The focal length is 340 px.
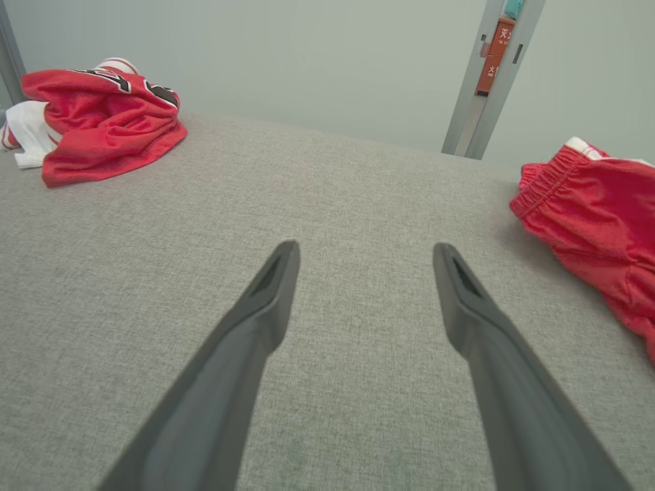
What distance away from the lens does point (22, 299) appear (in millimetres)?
206

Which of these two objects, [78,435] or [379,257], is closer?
[78,435]

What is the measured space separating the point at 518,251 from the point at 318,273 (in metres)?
0.173

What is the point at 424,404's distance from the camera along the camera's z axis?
177mm

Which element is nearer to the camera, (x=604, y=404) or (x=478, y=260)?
(x=604, y=404)

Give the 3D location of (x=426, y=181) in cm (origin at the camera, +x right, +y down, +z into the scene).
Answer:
(10.9, -7.0, 35.5)

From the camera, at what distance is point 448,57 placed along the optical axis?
2.049ft

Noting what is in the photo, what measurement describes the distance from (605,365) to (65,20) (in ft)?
3.355

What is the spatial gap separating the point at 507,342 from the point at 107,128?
366 mm

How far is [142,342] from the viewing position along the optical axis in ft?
0.633

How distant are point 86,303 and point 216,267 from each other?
0.076 meters

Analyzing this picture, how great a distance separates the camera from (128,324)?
200mm

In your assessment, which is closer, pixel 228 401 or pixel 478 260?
pixel 228 401

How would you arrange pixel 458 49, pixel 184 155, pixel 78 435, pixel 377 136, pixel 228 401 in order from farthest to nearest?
pixel 377 136, pixel 458 49, pixel 184 155, pixel 78 435, pixel 228 401

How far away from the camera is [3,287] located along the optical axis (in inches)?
8.33

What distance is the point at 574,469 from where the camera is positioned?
4.7 centimetres

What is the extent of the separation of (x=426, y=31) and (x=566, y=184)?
0.526 meters

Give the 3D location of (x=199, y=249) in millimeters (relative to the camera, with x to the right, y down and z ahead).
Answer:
(-90, 3, 244)

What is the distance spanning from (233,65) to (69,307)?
0.643 meters

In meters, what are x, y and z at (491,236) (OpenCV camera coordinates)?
(0.146, -0.008, 0.284)

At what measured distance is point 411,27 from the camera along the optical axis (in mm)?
603

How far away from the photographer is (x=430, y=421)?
17.2cm

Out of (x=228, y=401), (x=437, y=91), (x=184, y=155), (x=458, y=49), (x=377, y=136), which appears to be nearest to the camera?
(x=228, y=401)
